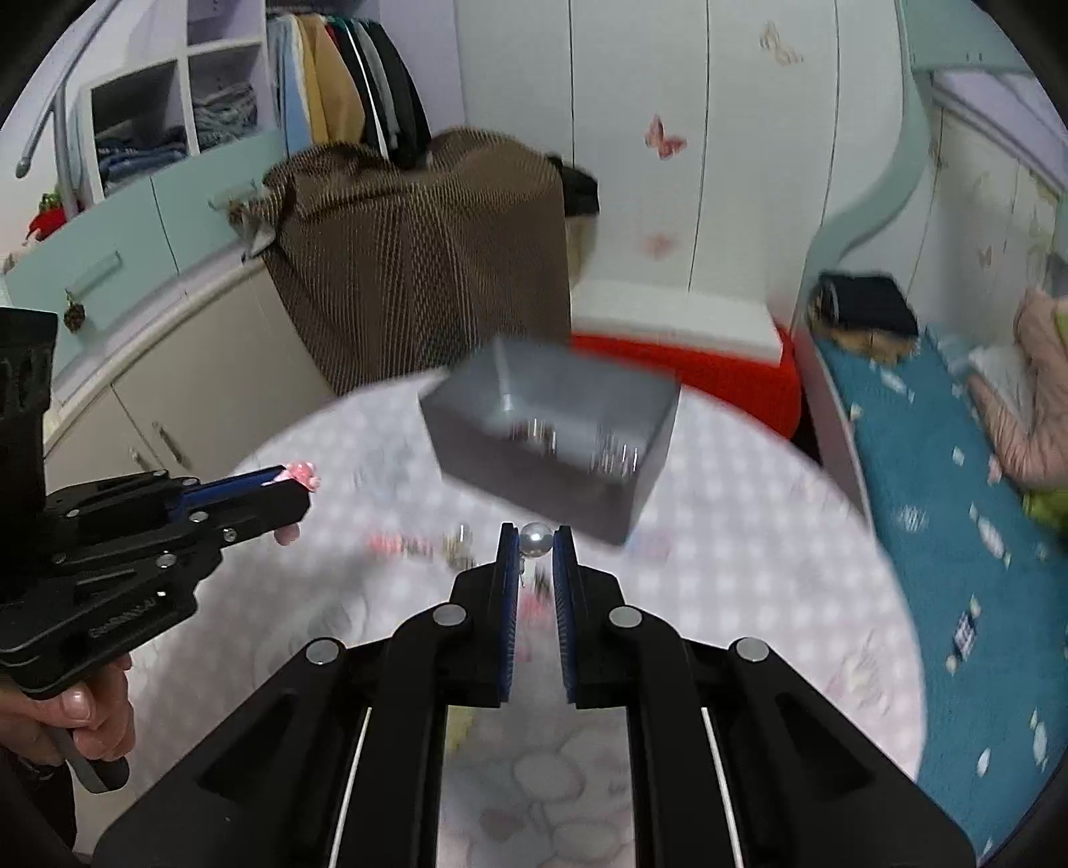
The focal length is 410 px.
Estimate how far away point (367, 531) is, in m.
0.262
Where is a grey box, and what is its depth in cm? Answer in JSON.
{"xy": [513, 381], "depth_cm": 32.8}
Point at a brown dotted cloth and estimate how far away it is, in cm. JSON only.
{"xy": [394, 272], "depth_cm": 65.0}
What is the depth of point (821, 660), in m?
0.167
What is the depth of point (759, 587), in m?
0.210
